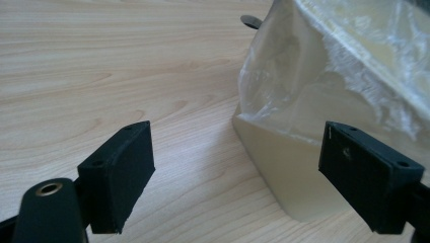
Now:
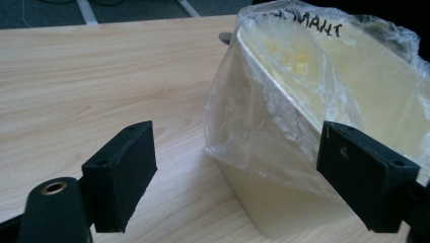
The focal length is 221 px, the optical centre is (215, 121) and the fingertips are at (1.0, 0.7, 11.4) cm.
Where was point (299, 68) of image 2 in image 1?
[358, 22]
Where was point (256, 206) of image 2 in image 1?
[282, 185]
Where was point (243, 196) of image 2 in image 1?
[269, 175]
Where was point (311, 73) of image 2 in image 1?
[374, 26]
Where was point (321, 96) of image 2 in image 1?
[392, 46]
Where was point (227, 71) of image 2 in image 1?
[269, 30]
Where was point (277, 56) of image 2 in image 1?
[331, 10]
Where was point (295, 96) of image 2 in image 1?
[358, 47]
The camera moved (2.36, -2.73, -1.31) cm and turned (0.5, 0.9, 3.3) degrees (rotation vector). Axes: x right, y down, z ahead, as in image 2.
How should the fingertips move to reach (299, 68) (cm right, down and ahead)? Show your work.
Match in image 1: (358, 22)
Lens distortion: small
Corrected for the turn = (358, 22) rotated by (-0.5, -0.9, -3.3) degrees = (347, 17)
Disparity in y = 17 − 68 = -51 px
Pixels from centre = 17 − 121 = -104 px
Depth = (focal length × move down − pixels from centre × move ahead) ÷ disparity = (221 × (-2.73) − (-104) × (-1.31)) ÷ (-51) = (-603.33 − 136.24) ÷ (-51) = -739.57 ÷ (-51) = 14.5 cm
Right of the camera ≈ 5.6 cm
Down from the camera ≈ -3.6 cm
Offset = (right, down, depth) − fingertips = (5.6, -3.6, 14.5) − (1.0, 0.7, 11.4) = (4.6, -4.3, 3.1) cm
Between the fingers? no
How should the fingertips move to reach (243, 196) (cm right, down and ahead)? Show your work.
Match in image 1: (269, 175)
Lens distortion: small
Corrected for the turn = (269, 175) rotated by (-0.5, -0.9, -3.3) degrees = (269, 174)
Disparity in x = 269 − 243 = 26 px
Pixels from centre = 269 − 215 = 54 px
Depth = (focal length × move right − pixels from centre × move ahead) ÷ disparity = (221 × 2.36 − 54 × (-1.31)) ÷ 26 = (521.56 − (-70.74)) ÷ 26 = 592.3 ÷ 26 = 22.8 cm
Right of the camera = (x − centre x) × depth ÷ focal length = (243 − 215) × 22.8 ÷ 221 = 2.9 cm
Down from the camera = (y − centre y) × depth ÷ focal length = (196 − 121) × 22.8 ÷ 221 = 7.7 cm
Offset = (right, down, depth) − fingertips = (2.9, 7.7, 22.8) − (1.0, 0.7, 11.4) = (1.9, 7.0, 11.4) cm
Between the fingers? no
